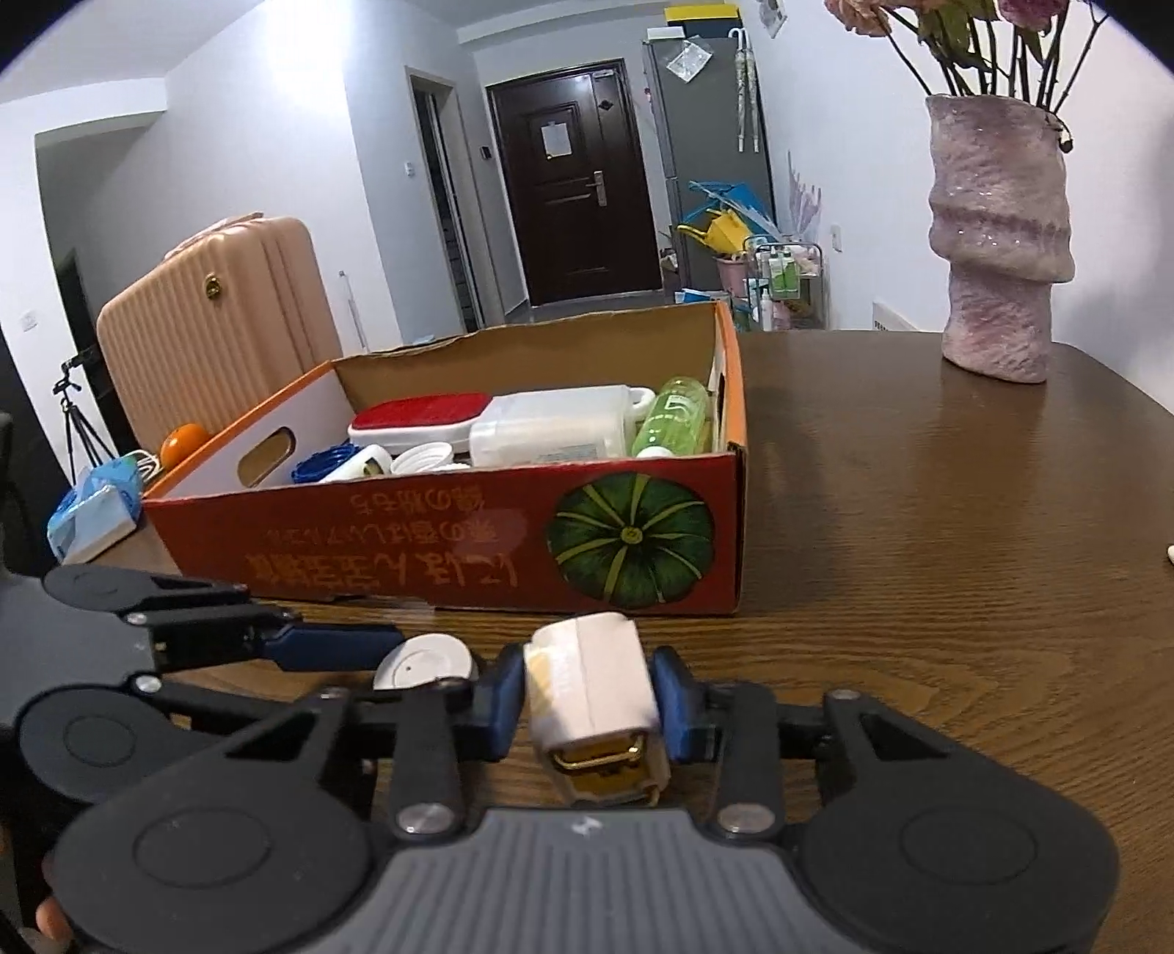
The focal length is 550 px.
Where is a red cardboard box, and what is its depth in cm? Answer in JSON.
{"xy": [601, 534], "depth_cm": 18.9}
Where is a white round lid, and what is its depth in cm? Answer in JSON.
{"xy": [430, 657], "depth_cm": 19.7}
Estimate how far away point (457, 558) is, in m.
0.210
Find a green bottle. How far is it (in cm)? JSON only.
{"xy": [674, 428], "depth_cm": 27.7}
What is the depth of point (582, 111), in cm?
354.8
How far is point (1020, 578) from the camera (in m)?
0.184
